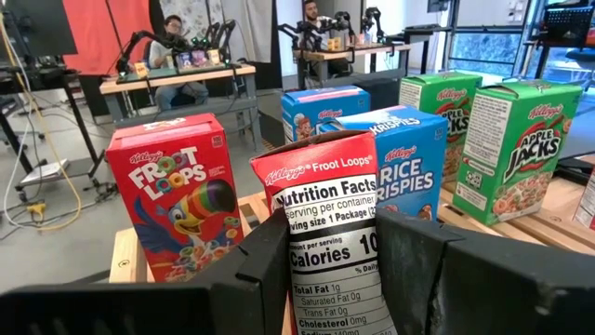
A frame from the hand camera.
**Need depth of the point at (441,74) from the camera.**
Estimated at 318 millimeters.

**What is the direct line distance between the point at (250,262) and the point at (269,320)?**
Around 12 millimeters.

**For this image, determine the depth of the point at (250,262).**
Roughly 65 millimeters.

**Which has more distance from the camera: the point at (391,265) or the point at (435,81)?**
the point at (435,81)

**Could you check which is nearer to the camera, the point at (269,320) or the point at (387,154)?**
It looks like the point at (269,320) is nearer.

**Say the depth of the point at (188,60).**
Around 2097 millimeters.

